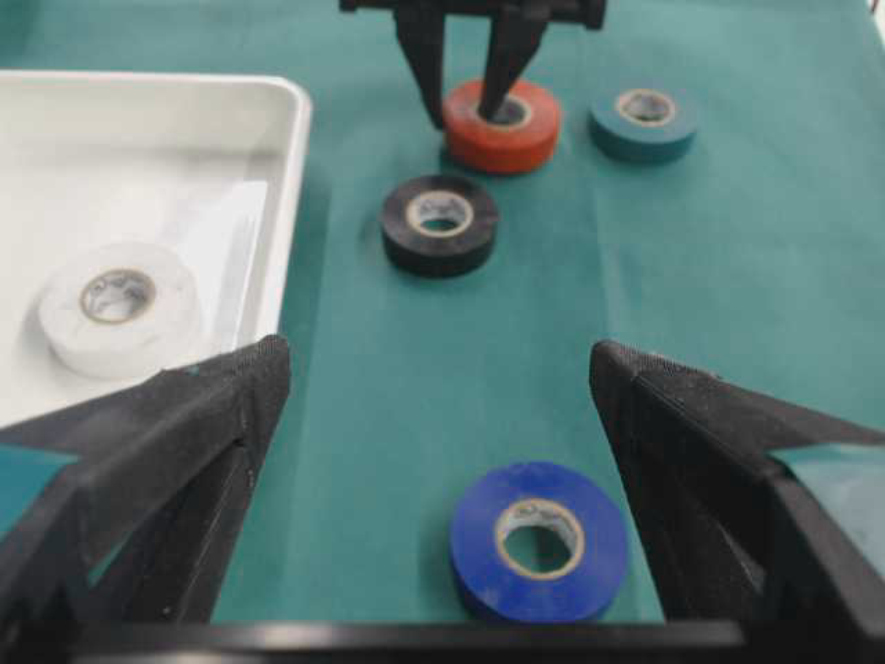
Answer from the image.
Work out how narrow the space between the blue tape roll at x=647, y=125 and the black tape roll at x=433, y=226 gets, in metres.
0.10
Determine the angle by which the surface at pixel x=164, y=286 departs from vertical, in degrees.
85
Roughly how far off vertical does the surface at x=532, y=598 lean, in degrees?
89
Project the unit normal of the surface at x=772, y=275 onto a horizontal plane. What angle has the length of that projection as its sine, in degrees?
0
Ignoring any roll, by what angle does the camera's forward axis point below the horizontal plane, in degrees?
51
